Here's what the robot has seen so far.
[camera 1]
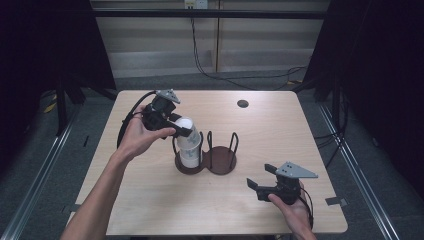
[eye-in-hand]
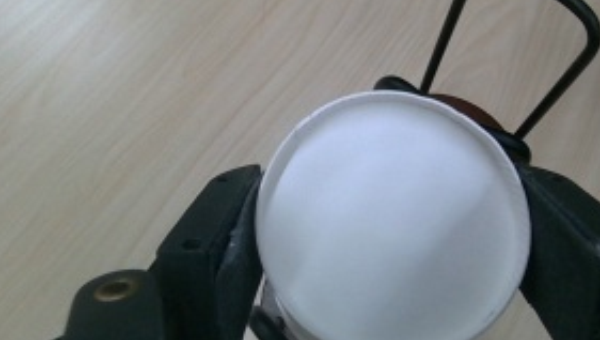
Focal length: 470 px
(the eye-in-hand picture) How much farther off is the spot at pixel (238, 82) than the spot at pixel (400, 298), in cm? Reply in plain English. The depth gap between the spot at pixel (400, 298) and the farther spot at pixel (238, 82) is 24.9cm.
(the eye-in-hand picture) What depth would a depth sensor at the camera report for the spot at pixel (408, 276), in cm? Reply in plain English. The spot at pixel (408, 276) lies at roughly 8.2cm from the camera.
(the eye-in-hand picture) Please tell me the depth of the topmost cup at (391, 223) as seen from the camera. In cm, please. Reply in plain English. The image puts the topmost cup at (391, 223) at a depth of 8.4cm.
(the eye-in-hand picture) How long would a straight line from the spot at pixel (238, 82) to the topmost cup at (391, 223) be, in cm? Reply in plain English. The direct distance between the spot at pixel (238, 82) and the topmost cup at (391, 223) works out to 26.4cm.
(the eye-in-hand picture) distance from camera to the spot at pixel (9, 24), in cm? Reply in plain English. The spot at pixel (9, 24) is at a depth of 35.7cm.
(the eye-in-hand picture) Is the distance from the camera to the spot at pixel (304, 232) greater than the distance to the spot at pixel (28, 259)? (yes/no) no
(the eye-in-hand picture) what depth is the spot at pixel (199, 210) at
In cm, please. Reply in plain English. The spot at pixel (199, 210) has a depth from the camera of 8.4cm.
